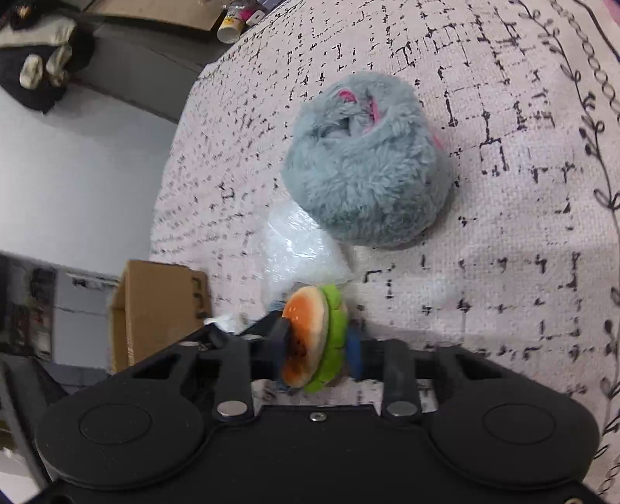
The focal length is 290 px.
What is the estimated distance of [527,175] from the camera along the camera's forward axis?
10.6cm

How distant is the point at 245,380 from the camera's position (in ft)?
0.222

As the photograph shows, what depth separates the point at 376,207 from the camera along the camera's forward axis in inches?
4.08

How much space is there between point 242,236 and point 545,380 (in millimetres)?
259

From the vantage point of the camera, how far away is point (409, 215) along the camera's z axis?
0.109 meters

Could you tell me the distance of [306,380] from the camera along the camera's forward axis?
0.401 feet

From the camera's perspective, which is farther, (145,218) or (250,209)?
(145,218)

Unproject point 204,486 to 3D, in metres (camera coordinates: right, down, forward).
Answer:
(-0.019, 0.038, 0.033)

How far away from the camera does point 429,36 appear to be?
155 mm

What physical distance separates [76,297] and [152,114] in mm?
1640

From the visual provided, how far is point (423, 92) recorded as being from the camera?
0.513 feet

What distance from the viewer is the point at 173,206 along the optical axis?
16.74 inches

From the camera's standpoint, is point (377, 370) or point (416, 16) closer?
point (377, 370)

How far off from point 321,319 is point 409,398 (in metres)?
0.069

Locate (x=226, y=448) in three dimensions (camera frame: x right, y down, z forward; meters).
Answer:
(-0.017, 0.037, 0.044)

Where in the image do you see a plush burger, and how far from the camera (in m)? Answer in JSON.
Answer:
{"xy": [314, 341], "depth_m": 0.123}

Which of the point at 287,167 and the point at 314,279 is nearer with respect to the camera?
the point at 287,167

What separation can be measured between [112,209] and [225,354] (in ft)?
4.783
